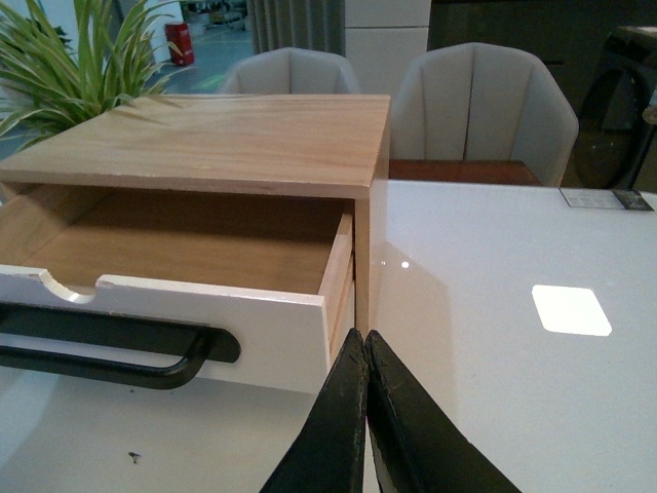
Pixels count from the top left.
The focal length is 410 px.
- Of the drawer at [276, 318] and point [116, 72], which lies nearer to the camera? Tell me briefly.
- The drawer at [276, 318], by the look of it.
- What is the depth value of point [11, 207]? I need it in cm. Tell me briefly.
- Maybe 37.5 centimeters.
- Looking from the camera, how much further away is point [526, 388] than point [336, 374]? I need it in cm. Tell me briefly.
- Roughly 33.2 centimeters.
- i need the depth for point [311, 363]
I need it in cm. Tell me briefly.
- 24.0 centimeters.
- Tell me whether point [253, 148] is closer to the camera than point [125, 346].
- Nope.
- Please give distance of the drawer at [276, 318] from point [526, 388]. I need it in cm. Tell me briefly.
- The distance is about 31.3 centimeters.
